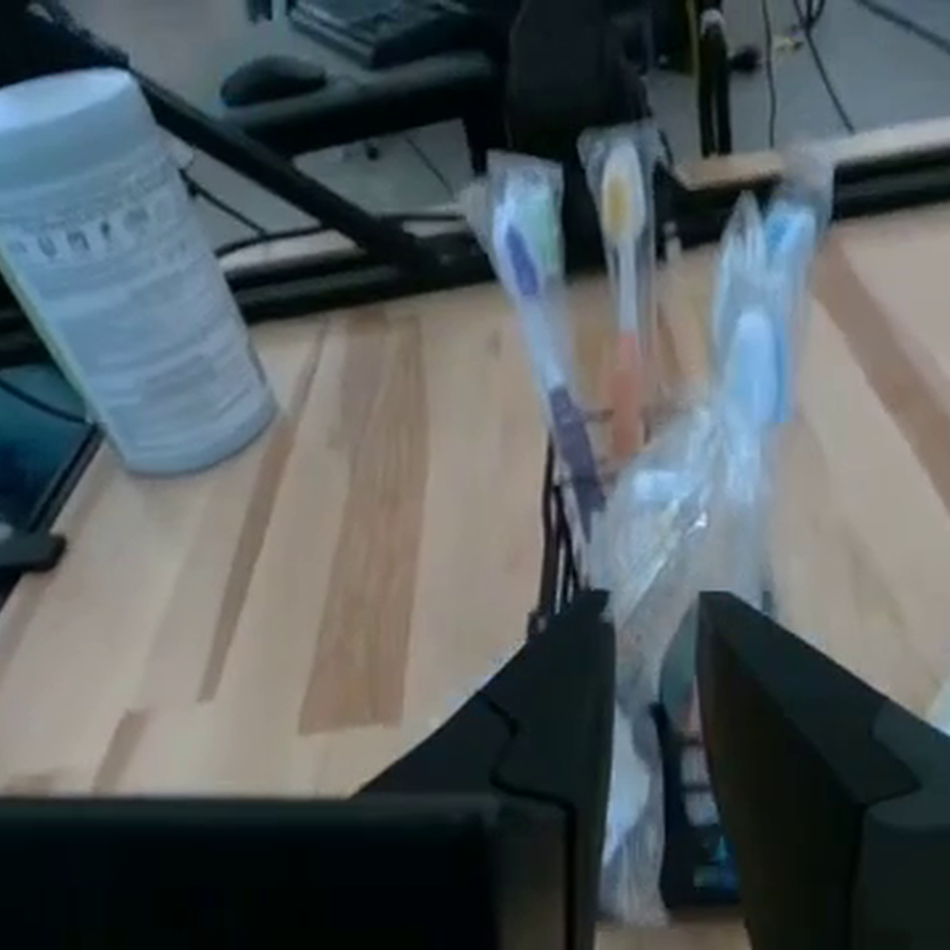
Operator: Looking at this wrist-camera photo, should the end effector go up or down to be pointed right at the toothbrush near (621,170)?
Robot: up
